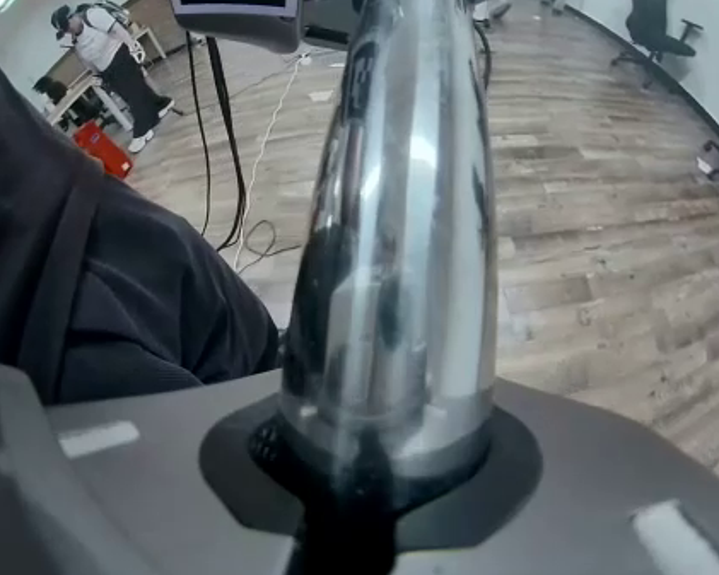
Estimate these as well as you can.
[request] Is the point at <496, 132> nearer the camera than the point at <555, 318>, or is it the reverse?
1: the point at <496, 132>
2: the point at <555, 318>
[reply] 2: the point at <555, 318>
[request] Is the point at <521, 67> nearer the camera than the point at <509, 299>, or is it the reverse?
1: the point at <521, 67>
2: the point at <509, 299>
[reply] 2: the point at <509, 299>
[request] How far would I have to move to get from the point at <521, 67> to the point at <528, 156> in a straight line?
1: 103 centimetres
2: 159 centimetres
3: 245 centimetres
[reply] 1: 103 centimetres
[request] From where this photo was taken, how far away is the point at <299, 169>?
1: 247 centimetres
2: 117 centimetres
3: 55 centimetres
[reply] 2: 117 centimetres
